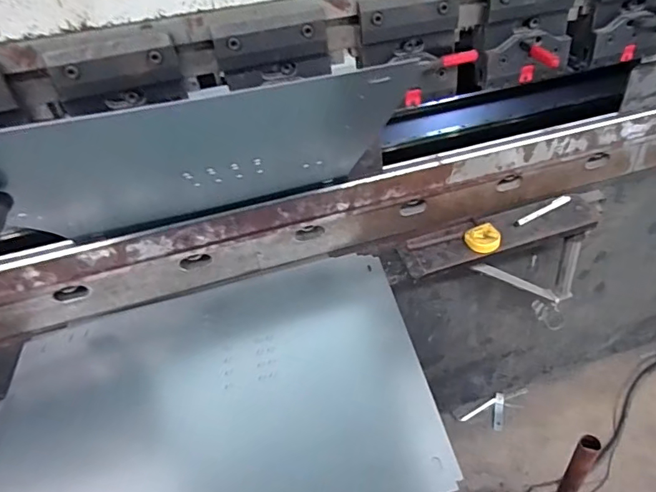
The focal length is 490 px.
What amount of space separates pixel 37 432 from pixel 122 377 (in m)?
0.15

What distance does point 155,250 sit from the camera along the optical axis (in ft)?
2.72

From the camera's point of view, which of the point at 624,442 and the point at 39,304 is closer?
the point at 39,304

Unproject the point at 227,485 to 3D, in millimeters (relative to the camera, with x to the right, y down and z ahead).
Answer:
(-192, 467, 980)

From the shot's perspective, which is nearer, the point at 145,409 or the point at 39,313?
the point at 39,313

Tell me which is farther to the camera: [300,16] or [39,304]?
[39,304]

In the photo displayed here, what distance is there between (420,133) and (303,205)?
0.45 meters

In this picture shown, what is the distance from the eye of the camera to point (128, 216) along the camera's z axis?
85.1 centimetres

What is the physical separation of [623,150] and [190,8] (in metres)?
0.86

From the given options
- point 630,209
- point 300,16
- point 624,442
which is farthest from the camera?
point 624,442

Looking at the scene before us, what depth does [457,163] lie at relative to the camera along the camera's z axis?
87.0 cm

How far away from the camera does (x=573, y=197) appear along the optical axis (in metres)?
0.99

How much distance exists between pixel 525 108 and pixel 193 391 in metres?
0.99

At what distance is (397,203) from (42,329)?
646 mm

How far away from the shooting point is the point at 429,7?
0.69 metres

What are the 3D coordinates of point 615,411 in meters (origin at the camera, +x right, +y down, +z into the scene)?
(0.846, 0.486, 1.352)

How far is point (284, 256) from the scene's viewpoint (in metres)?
0.92

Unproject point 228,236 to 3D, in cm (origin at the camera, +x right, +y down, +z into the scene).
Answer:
(-16.1, -1.6, 83.8)

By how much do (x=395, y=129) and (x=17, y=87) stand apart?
75.2 centimetres

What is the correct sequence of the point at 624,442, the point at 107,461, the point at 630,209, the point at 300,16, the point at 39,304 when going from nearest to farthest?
the point at 300,16 → the point at 39,304 → the point at 107,461 → the point at 630,209 → the point at 624,442

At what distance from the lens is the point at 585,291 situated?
1245 mm

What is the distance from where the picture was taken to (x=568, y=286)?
107.8 cm

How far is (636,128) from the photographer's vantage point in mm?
933
